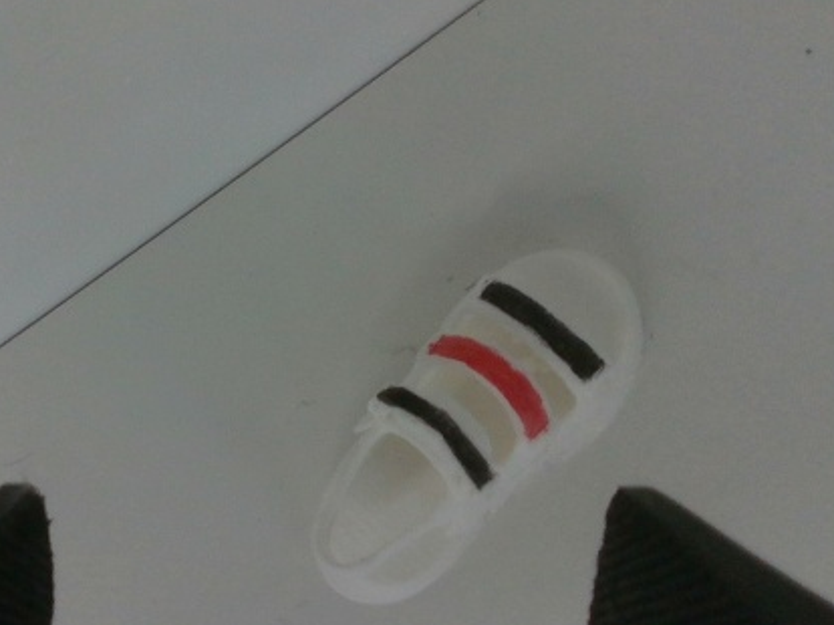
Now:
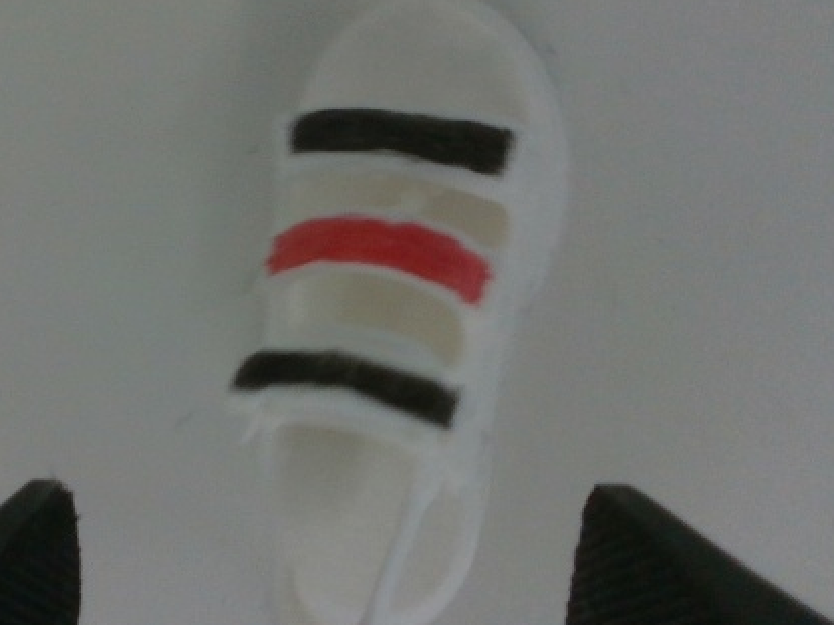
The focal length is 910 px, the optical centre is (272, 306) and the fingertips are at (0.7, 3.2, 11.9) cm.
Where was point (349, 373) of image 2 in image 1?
[446, 428]
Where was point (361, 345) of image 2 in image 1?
[459, 418]
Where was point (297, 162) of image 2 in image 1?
[478, 303]
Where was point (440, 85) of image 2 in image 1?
[581, 315]
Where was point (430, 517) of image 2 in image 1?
[425, 538]
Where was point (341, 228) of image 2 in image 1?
[484, 353]
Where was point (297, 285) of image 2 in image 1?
[438, 366]
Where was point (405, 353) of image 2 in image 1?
[478, 437]
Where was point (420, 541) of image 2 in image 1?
[411, 548]
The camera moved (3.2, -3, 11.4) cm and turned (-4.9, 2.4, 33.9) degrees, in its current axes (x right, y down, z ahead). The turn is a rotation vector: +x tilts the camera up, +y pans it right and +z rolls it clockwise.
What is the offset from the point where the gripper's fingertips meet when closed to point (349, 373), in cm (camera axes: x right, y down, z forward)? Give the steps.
Match in image 1: (446, 428)
Lens distortion: small
Without the rotation = (446, 428) rotated by (4.9, -2.4, -33.9) degrees = (424, 248)
Shift in y = 248 - 373 = -125 px
Pixels from centre = 248 - 306 = -58 px
Depth = (focal length × move down - pixels from centre × move ahead) / shift = (910 × (-3) - (-58) × 11.4) / (-125) = (-2730 - (-661.2)) / (-125) = -2068.8 / (-125) = 16.6 cm
Right of the camera = (x - centre x) × depth / focal length = (349 - 272) × 16.6 / 910 = 1.4 cm
Down from the camera = (y - centre y) × depth / focal length = (373 - 306) × 16.6 / 910 = 1.2 cm
From the fingertips = (right, down, depth) - fingertips = (1.4, 1.2, 16.6) - (0.7, 3.2, 11.9) = (0.7, -2.0, 4.7) cm
Between the fingers? no
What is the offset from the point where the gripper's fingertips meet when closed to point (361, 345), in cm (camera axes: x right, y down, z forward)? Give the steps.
Match in image 1: (459, 418)
Lens distortion: small
Without the rotation = (459, 418) rotated by (4.9, -2.4, -33.9) degrees = (429, 233)
Shift in y = 233 - 345 = -112 px
Pixels from centre = 233 - 306 = -73 px
Depth = (focal length × move down - pixels from centre × move ahead) / shift = (910 × (-3) - (-73) × 11.4) / (-112) = (-2730 - (-832.2)) / (-112) = -1897.8 / (-112) = 16.9 cm
Right of the camera = (x - centre x) × depth / focal length = (361 - 272) × 16.9 / 910 = 1.7 cm
Down from the camera = (y - centre y) × depth / focal length = (345 - 306) × 16.9 / 910 = 0.7 cm
From the fingertips = (right, down, depth) - fingertips = (1.7, 0.7, 16.9) - (0.7, 3.2, 11.9) = (1.0, -2.5, 5.0) cm
Between the fingers? no
